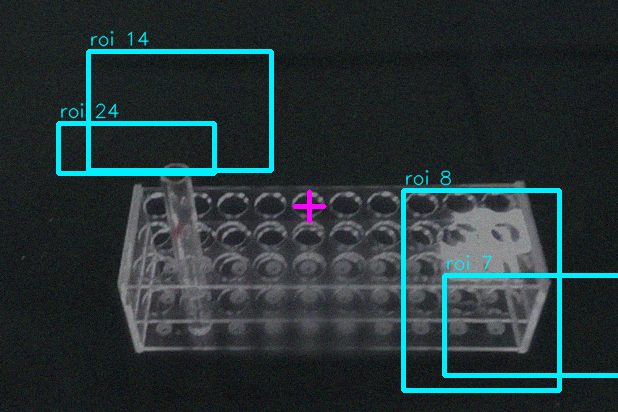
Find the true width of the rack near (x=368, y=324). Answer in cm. ~10.3 cm
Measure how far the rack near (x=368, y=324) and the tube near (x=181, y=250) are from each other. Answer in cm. ~14.3 cm
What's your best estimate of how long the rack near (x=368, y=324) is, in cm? ~24.7 cm
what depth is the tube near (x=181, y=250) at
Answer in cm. ~49.2 cm
